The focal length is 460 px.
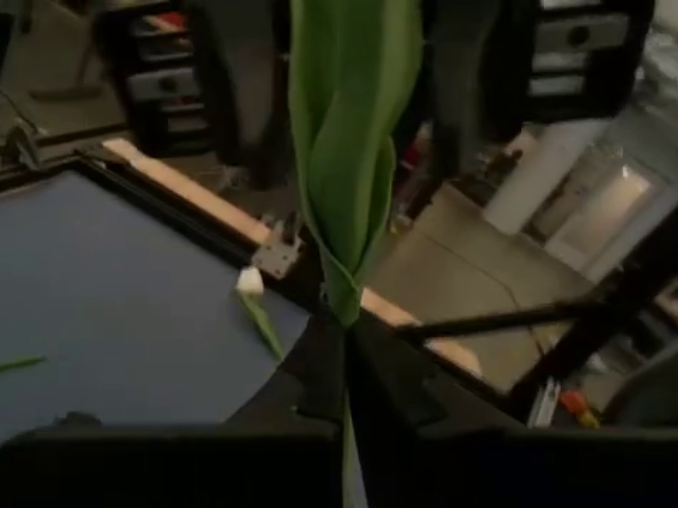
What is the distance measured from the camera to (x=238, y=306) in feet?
1.884

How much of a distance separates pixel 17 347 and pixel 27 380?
0.113ft

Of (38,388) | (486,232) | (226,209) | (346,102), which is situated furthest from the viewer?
(486,232)

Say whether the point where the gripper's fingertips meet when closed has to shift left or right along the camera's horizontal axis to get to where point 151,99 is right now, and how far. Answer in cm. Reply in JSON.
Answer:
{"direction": "left", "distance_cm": 7.5}

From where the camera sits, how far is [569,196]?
4.810 meters

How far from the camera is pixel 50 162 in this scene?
0.571 m

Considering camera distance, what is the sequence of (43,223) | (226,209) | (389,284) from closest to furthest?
(43,223) → (226,209) → (389,284)

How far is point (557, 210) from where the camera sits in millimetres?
4889

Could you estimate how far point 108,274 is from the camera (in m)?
0.488

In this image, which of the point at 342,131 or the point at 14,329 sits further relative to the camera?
the point at 14,329

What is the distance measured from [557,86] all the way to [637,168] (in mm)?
5194

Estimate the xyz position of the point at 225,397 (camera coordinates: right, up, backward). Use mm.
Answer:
(-112, -141, -440)

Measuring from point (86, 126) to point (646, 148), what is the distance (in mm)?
4711

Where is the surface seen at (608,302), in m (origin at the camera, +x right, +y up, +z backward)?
(0.351, -0.064, -0.619)

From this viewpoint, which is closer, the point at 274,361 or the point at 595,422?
the point at 274,361

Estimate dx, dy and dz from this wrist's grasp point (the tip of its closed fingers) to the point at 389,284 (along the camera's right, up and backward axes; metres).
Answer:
(0.339, -0.192, -3.105)

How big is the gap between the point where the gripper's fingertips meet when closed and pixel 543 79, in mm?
123

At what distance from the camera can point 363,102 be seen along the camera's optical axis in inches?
3.44

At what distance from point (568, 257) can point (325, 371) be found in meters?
5.440

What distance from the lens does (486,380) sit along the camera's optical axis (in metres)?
0.765

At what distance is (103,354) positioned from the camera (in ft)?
1.308

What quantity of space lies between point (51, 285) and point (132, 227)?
0.169 metres

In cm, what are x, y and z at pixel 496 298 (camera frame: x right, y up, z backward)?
(145.3, -41.5, -433.9)

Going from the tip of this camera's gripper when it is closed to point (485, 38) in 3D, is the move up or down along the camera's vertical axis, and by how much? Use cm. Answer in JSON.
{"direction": "up", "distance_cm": 8.6}

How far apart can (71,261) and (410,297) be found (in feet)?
9.455

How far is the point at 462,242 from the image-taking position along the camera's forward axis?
4992mm

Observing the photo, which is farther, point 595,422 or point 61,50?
point 61,50
